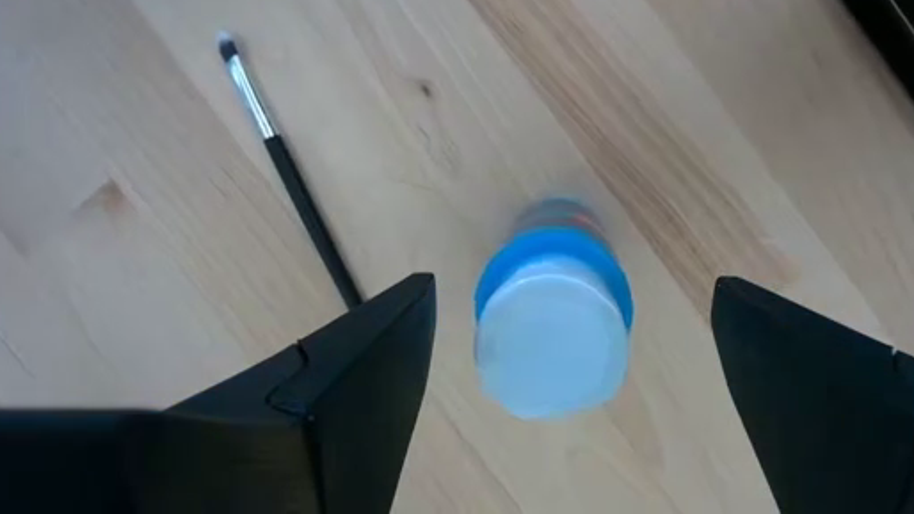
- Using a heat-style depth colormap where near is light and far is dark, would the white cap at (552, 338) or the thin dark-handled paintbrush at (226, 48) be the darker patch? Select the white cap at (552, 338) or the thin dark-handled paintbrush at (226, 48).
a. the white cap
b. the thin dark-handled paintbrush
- b.
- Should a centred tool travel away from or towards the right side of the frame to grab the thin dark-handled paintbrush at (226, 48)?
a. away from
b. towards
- a.
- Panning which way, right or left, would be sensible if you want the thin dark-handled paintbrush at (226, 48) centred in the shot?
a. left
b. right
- a.
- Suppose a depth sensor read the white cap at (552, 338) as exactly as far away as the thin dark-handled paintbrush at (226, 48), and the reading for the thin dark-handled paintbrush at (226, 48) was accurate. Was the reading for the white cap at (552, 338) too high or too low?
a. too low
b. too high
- b.
